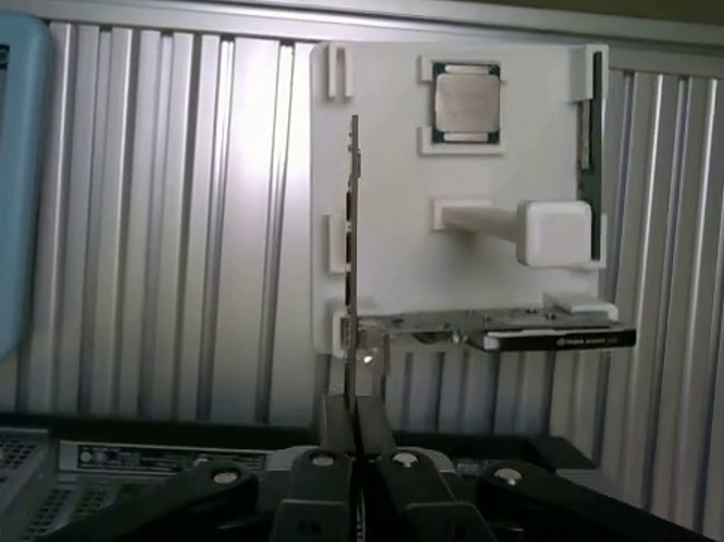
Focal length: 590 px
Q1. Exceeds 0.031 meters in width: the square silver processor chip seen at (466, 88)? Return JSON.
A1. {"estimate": true}

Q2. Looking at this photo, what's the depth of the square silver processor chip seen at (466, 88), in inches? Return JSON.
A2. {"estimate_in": 14.9}

